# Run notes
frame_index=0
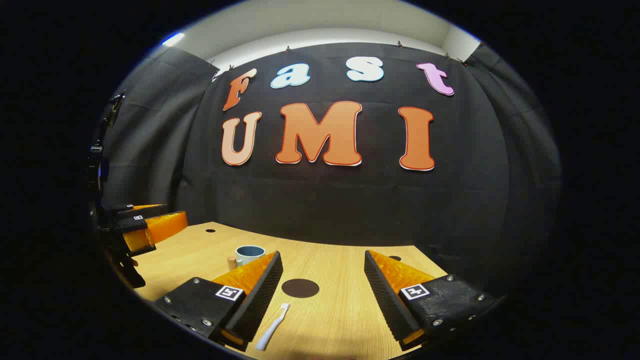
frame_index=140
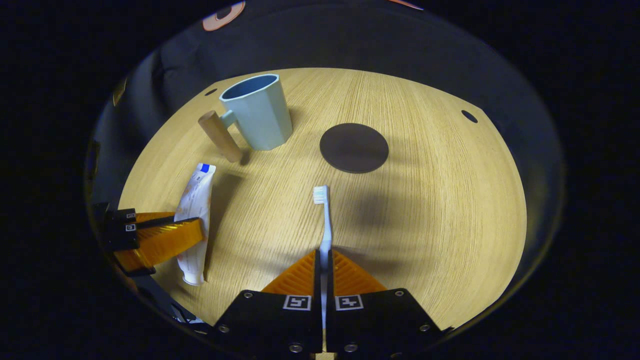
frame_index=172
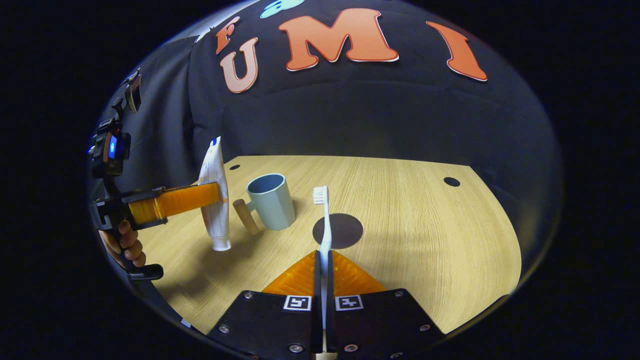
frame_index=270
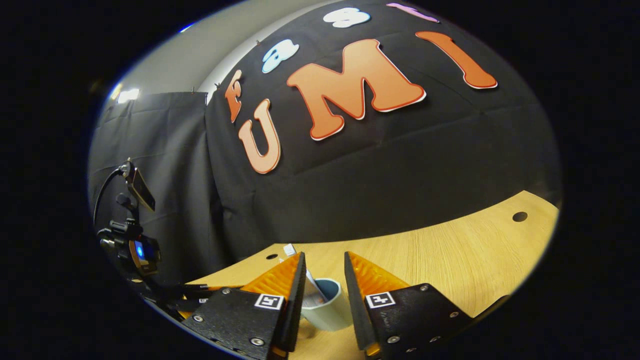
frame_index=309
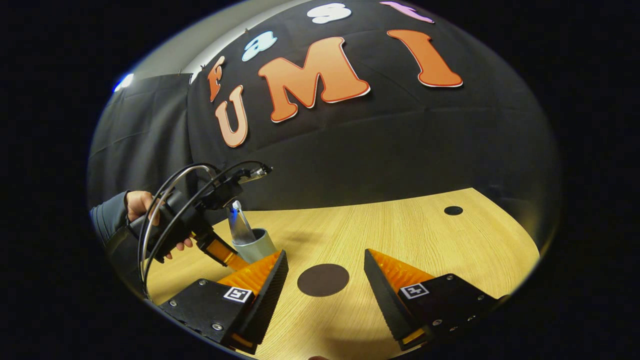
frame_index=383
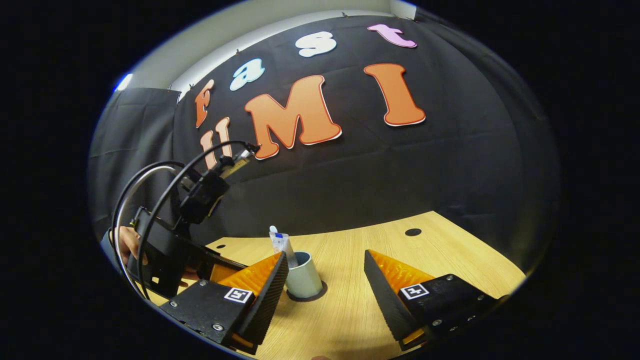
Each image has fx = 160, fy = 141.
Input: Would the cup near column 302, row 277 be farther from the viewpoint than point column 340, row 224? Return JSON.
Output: {"estimate": false}
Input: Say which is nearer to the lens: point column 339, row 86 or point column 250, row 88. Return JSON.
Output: {"estimate": "point column 339, row 86"}
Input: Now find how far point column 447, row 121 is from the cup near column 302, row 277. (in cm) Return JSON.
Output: {"estimate_cm": 65.3}
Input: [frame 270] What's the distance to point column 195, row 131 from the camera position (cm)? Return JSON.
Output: {"estimate_cm": 76.9}
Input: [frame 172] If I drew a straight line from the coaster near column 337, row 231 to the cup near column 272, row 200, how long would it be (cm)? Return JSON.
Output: {"estimate_cm": 12.3}
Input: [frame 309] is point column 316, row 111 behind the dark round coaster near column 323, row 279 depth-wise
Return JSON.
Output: {"estimate": true}
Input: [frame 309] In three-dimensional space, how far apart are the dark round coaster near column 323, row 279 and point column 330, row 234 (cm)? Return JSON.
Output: {"estimate_cm": 15.5}
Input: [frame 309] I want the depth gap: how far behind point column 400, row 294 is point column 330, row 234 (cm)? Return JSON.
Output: {"estimate_cm": 30.2}
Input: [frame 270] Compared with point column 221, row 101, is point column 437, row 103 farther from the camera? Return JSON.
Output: {"estimate": false}
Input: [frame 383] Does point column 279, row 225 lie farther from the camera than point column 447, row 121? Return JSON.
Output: {"estimate": true}
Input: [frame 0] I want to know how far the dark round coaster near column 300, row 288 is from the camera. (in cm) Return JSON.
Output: {"estimate_cm": 30.0}
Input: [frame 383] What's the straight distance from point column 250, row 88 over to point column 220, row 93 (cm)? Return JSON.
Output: {"estimate_cm": 24.5}
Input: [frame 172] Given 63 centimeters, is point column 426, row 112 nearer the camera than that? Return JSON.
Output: {"estimate": true}
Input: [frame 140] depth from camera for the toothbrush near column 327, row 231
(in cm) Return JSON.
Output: {"estimate_cm": 14.2}
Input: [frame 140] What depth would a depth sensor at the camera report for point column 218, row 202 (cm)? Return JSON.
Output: {"estimate_cm": 16.5}
